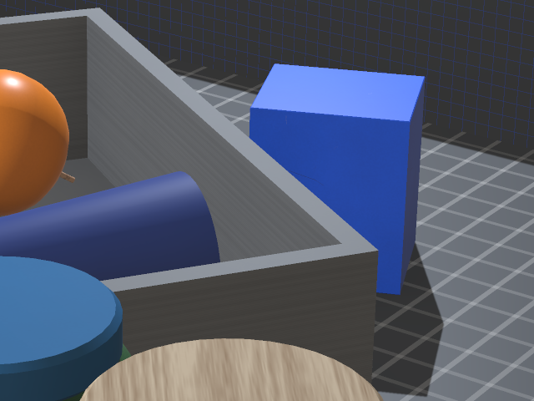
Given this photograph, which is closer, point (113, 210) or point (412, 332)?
point (113, 210)

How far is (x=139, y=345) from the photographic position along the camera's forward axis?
28.47 inches

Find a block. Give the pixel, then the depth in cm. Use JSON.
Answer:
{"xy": [350, 150], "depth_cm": 86.9}

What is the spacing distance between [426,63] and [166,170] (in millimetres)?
335

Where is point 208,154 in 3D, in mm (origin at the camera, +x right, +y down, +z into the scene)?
(-24, -19, 866)

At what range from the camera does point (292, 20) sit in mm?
1258

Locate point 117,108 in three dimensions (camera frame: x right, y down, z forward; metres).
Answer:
(-0.069, -0.042, 0.966)

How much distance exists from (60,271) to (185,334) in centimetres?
10.5

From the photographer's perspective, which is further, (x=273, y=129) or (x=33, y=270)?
(x=273, y=129)

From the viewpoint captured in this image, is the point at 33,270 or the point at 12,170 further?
the point at 12,170

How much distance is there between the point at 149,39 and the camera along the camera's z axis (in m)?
1.325

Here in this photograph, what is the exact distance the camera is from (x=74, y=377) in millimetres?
587

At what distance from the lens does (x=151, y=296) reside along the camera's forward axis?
71.8 centimetres

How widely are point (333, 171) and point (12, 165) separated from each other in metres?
0.133

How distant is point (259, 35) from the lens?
127.5cm

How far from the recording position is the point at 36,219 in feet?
2.618

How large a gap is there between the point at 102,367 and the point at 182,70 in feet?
1.848

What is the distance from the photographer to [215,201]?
0.865 m
